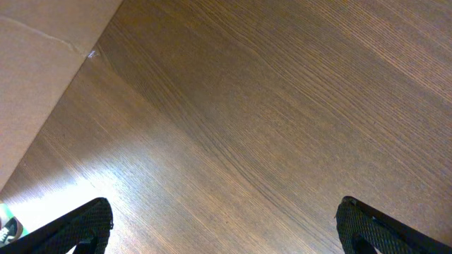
What translation, sideways and vertical only, points the jaws at the cardboard at [51, 28], in inches? Tell me briefly.
11.0 inches left and 2.2 inches up, roughly.
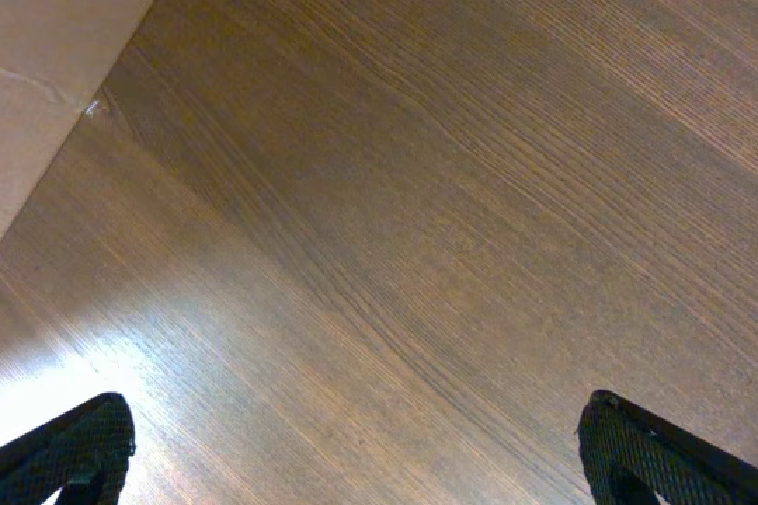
What translation, sideways and vertical only, points the jaws at the cardboard at [11, 56], in inches? Tell me briefly.
11.0 inches left and 2.2 inches up, roughly.
